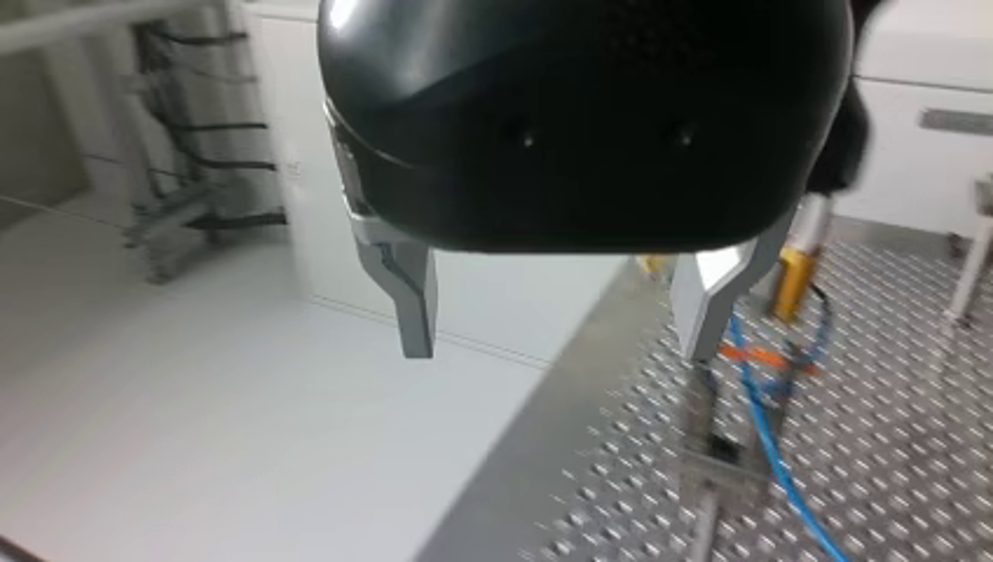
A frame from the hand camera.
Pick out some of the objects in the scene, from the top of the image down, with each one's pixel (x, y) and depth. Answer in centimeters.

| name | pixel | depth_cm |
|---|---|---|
| metal frame | [90, 24] | 142.7 |
| white cabinet | [912, 176] | 104.6 |
| white cabinet | [521, 307] | 154.7 |
| gray metal bracket | [741, 488] | 24.0 |

